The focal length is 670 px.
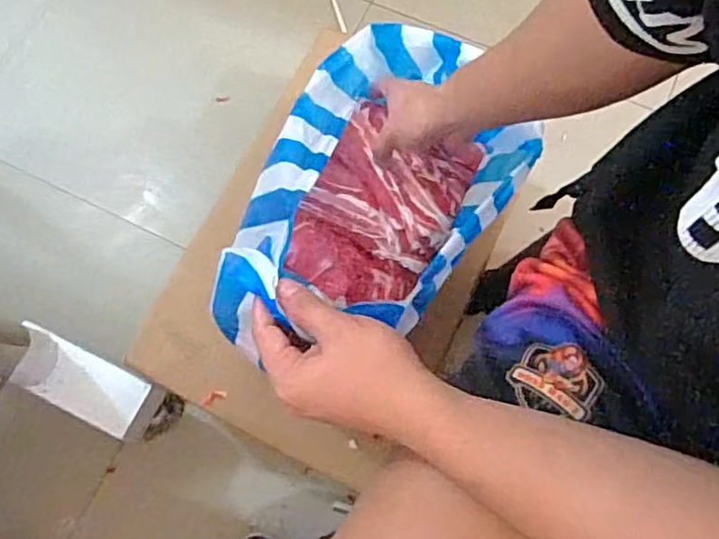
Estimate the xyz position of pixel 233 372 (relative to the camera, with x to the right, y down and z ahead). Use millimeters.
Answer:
(-160, 129, 880)

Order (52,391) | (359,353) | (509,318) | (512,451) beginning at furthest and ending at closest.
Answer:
(52,391) → (509,318) → (359,353) → (512,451)

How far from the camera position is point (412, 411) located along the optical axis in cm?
40.9

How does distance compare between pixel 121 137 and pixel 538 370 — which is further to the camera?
pixel 121 137

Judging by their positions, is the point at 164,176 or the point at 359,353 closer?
the point at 359,353

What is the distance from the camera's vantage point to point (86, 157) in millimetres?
1250

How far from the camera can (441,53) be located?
66.9 centimetres

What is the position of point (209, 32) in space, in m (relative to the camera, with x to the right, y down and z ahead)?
(-0.297, -0.468, 1.288)

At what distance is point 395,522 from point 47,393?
69.2cm

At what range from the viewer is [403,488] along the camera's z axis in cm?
43.5

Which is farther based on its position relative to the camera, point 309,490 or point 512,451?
point 309,490

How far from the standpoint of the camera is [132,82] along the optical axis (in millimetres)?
1264

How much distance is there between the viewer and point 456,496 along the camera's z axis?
1.362 ft

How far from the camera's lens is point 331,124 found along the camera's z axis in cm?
68.9

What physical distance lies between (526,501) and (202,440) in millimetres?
827

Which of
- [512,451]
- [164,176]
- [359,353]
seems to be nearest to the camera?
[512,451]

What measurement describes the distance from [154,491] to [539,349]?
840 mm

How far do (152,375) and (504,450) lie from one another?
63.1 cm

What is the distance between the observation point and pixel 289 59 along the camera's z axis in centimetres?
125.0

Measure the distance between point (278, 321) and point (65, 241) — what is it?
0.866 metres

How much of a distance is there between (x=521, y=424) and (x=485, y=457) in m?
0.031

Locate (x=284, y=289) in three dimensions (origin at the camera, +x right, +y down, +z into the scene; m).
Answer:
(-0.051, 0.013, 0.466)

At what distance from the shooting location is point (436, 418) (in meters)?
0.404
